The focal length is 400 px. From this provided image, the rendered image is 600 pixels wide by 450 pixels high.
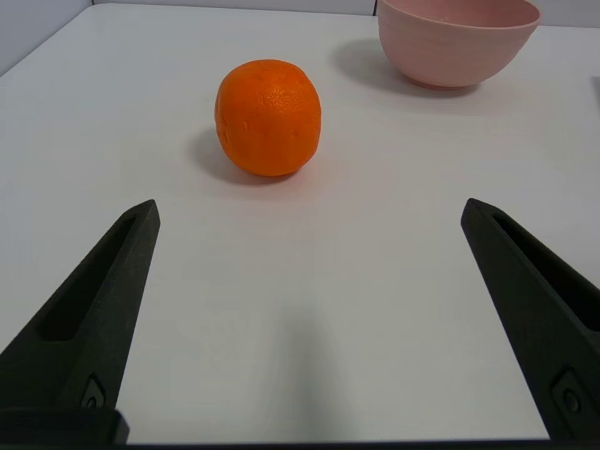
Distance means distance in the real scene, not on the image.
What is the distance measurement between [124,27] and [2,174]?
11.98 inches

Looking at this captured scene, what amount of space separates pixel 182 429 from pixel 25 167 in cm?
23.6

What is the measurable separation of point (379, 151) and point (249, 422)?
9.10 inches

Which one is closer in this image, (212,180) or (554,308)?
(554,308)

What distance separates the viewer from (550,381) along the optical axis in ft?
0.274

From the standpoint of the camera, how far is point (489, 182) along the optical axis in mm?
308

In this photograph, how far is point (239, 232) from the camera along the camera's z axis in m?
0.258

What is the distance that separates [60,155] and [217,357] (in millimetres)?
216

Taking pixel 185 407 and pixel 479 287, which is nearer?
pixel 185 407

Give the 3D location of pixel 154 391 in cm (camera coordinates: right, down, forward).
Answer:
(-6.8, 7.7, 18.3)

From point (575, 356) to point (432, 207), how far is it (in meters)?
0.216

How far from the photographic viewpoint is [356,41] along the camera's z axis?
0.503 metres

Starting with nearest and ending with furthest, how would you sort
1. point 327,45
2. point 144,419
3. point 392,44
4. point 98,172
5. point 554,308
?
point 554,308
point 144,419
point 98,172
point 392,44
point 327,45

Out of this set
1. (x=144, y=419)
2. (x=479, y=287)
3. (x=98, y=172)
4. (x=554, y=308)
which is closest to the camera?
(x=554, y=308)

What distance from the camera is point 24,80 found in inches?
15.31

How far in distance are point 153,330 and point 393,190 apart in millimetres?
188

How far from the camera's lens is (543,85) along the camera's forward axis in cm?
43.7

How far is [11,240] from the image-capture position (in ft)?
0.790

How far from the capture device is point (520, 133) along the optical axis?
0.364 metres

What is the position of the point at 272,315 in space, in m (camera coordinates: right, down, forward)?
(-0.015, 0.048, 0.215)

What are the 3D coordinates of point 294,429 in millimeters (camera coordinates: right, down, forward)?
(-2, 90, 175)

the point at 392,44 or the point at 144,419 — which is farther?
the point at 392,44

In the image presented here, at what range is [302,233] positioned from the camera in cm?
26.1
